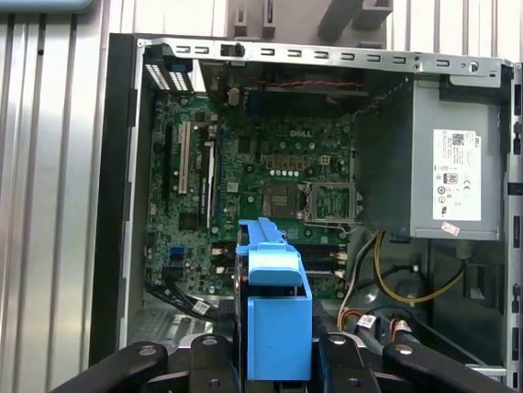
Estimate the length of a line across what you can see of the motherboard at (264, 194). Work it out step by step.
Physical size ≈ 24.5 cm
Opposite edges: (151, 188), (356, 200)
Apparent size = √((356 - 151)² + (200 - 188)²) = 205 px
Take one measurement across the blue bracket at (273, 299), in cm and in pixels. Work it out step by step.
Physical size ≈ 2.1 cm
Opposite edges: (247, 302), (311, 297)
Apparent size = √((311 - 247)² + (302 - 297)²) = 64 px
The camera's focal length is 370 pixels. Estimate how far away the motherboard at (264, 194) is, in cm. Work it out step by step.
Depth = focal length · physical size / apparent size = 370 · 24.5 / 205 = 44.2 cm
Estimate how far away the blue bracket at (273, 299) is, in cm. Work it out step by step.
Depth = focal length · physical size / apparent size = 370 · 2.1 / 64 = 12.1 cm
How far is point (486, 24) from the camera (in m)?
0.486
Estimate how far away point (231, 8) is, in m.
0.466
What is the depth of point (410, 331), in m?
0.381
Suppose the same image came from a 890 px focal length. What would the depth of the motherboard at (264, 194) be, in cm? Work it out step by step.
Depth = focal length · physical size / apparent size = 890 · 24.5 / 205 = 106.4 cm
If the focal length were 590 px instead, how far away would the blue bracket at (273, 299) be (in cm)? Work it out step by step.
Depth = focal length · physical size / apparent size = 590 · 2.1 / 64 = 19.4 cm
